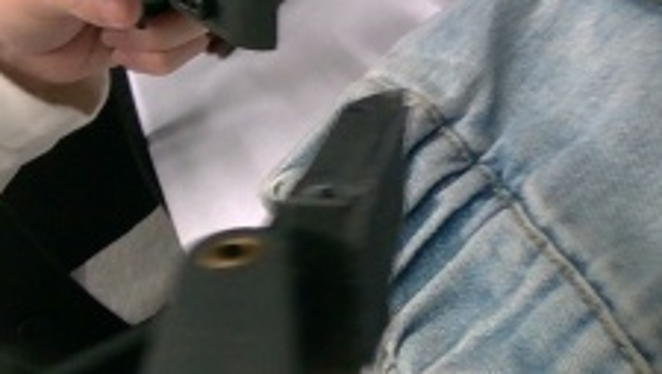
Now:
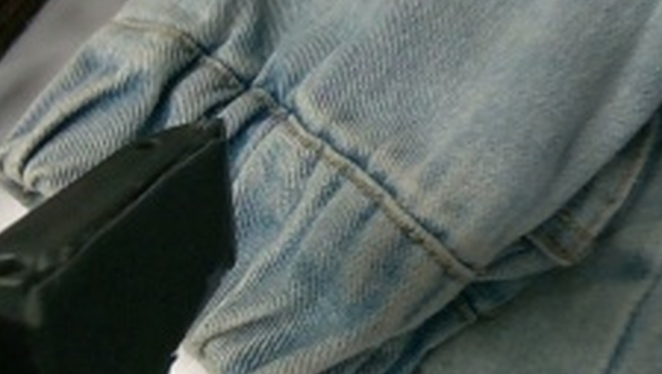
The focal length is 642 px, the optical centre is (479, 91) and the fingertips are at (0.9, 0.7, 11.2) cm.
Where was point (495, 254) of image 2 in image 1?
out of view
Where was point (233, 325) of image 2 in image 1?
out of view
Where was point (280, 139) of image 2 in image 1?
[507, 225]
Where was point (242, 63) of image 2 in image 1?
[475, 140]
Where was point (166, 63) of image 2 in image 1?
[415, 130]
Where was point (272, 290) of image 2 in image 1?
[487, 361]
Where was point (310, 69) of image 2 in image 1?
[536, 161]
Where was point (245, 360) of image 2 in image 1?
out of view
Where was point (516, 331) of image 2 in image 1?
out of view
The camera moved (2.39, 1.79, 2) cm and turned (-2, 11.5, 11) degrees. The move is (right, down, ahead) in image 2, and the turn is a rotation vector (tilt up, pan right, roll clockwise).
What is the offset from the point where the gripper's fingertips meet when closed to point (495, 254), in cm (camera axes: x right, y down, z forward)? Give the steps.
Match in image 1: out of view, so can't triangulate
Depth by eye ≈ 12.7 cm
Right of the camera = (x - centre x) × depth / focal length = (495 - 479) × 12.7 / 642 = 0.3 cm
Down from the camera = (y - centre y) × depth / focal length = (254 - 91) × 12.7 / 642 = 3.2 cm
From the fingertips = (right, down, depth) - fingertips = (0.3, 3.2, 12.7) - (0.9, 0.7, 11.2) = (-0.6, 2.5, 1.5) cm
Would closing now pinch that exact spot? no
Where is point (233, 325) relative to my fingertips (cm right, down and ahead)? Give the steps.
Match in image 1: out of view, so can't triangulate
Depth by eye ≈ 13.1 cm
Right of the camera = (x - centre x) × depth / focal length = (233 - 479) × 13.1 / 642 = -5.0 cm
Down from the camera = (y - centre y) × depth / focal length = (325 - 91) × 13.1 / 642 = 4.8 cm
From the fingertips = (right, down, depth) - fingertips = (-5.0, 4.8, 13.1) - (0.9, 0.7, 11.2) = (-5.9, 4.1, 1.9) cm
Would closing now pinch that exact spot? no
